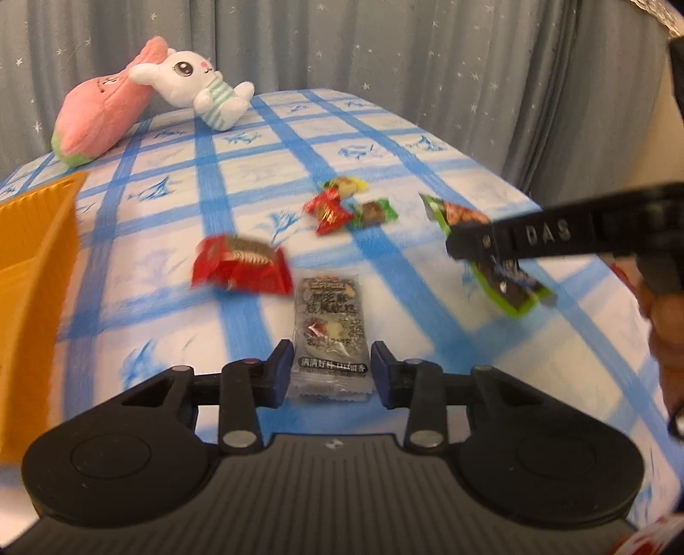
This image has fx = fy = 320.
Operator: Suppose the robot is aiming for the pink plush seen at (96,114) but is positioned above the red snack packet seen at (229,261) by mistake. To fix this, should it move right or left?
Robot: left
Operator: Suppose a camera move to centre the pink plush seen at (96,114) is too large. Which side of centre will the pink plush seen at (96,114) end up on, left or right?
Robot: right
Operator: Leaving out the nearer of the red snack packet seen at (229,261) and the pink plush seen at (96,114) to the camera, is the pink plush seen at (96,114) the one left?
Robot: yes
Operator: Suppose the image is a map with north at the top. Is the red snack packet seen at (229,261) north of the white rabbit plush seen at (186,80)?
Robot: no
